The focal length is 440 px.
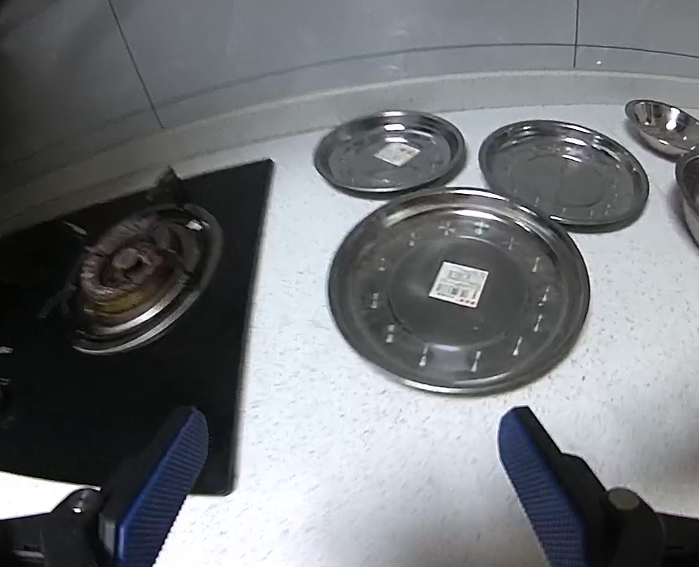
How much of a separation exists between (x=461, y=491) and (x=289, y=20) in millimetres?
514

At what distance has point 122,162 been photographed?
22.26 inches

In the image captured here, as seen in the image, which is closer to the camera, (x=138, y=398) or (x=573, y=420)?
(x=573, y=420)

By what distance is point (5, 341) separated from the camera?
1.252ft

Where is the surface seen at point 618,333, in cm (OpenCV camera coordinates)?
(20.1, 3.7, 27.9)

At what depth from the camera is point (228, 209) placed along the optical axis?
45.3 centimetres

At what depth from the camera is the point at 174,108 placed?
0.529m

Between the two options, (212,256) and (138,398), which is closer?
(138,398)

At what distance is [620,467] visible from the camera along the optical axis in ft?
0.709

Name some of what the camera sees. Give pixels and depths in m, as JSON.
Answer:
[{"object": "black gas hob", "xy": [135, 276], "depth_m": 0.376}]

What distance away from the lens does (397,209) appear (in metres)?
0.385

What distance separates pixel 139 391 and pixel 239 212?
0.215 meters

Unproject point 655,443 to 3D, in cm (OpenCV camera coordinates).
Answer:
(20.1, 10.5, 21.9)

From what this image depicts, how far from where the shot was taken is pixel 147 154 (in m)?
0.560

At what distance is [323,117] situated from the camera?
53.9cm

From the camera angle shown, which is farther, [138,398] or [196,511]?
[138,398]

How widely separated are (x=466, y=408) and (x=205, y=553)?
0.194 meters

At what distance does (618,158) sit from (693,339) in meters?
0.233
